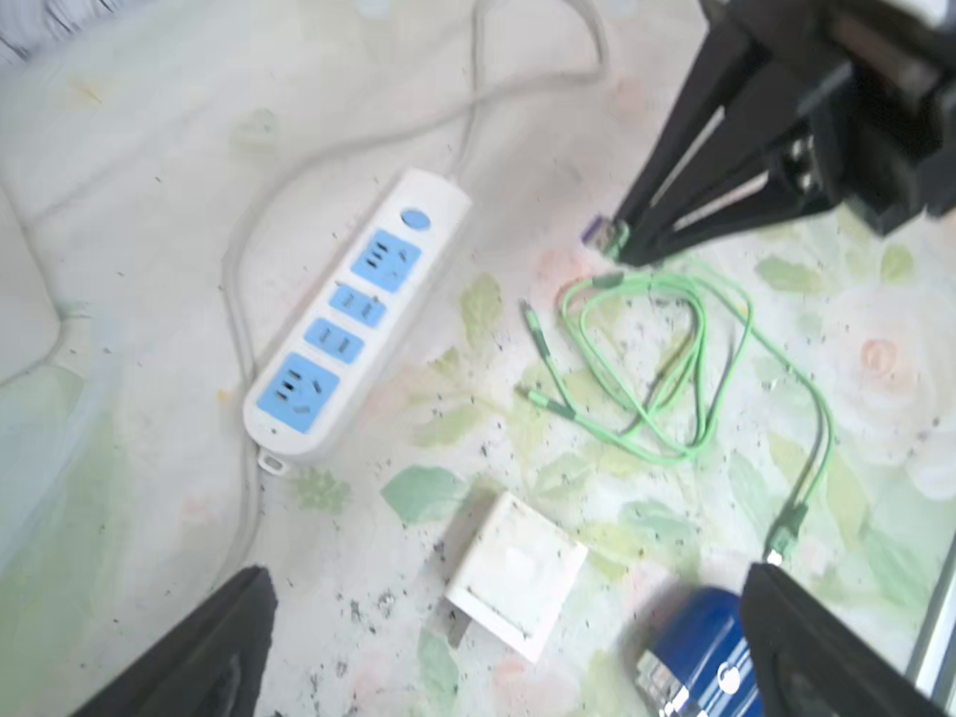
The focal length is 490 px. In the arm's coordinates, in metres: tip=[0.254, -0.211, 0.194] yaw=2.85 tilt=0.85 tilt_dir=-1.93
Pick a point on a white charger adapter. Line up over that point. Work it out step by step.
White charger adapter: at (518, 578)
Spot straight below the gripper: (492, 557)
Offset right in the picture ≈ 0.013 m
Offset up in the picture ≈ -0.009 m
Picture right, in the arm's axes = (cos(yaw), sin(yaw)) = (cos(2.85), sin(2.85)) = (-0.958, 0.287)
Picture up, in the arm's axes = (-sin(yaw), cos(yaw)) = (-0.287, -0.958)
Move = offset right × picture right + offset up × picture up = 0.013 × (-0.958, 0.287) + (-0.009) × (-0.287, -0.958) = (-0.010, 0.012) m
Target = tip + move = (0.254, -0.211) + (-0.010, 0.012) = (0.244, -0.199) m
Length of the move = √((-0.010)² + 0.012²) = 0.016 m
Lined up before moving (within 0.02 m)? 0.016 < 0.02, so yes
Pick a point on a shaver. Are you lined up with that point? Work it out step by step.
Shaver: at (697, 668)
Spot straight below the gripper: (492, 557)
Offset right in the picture ≈ 0.097 m
Offset up in the picture ≈ -0.046 m
Picture right, in the arm's axes = (cos(yaw), sin(yaw)) = (cos(2.85), sin(2.85)) = (-0.958, 0.287)
Picture up, in the arm's axes = (-sin(yaw), cos(yaw)) = (-0.287, -0.958)
Move = offset right × picture right + offset up × picture up = 0.097 × (-0.958, 0.287) + (-0.046) × (-0.287, -0.958) = (-0.080, 0.072) m
Target = tip + move = (0.254, -0.211) + (-0.080, 0.072) = (0.174, -0.139) m
Length of the move = √((-0.080)² + 0.072²) = 0.108 m
Lined up (within 0.02 m)? 0.108 ≥ 0.02, so no
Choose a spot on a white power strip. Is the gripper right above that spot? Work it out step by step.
White power strip: at (362, 312)
Spot straight below the gripper: (492, 557)
Offset right in the picture ≈ -0.080 m
Offset up in the picture ≈ 0.126 m
Picture right, in the arm's axes = (cos(yaw), sin(yaw)) = (cos(2.85), sin(2.85)) = (-0.958, 0.287)
Picture up, in the arm's axes = (-sin(yaw), cos(yaw)) = (-0.287, -0.958)
Move = offset right × picture right + offset up × picture up = -0.080 × (-0.958, 0.287) + 0.126 × (-0.287, -0.958) = (0.040, -0.144) m
Target = tip + move = (0.254, -0.211) + (0.040, -0.144) = (0.294, -0.355) m
Length of the move = √(0.040² + (-0.144)²) = 0.149 m
Lined up (within 0.02 m)? 0.149 ≥ 0.02, so no
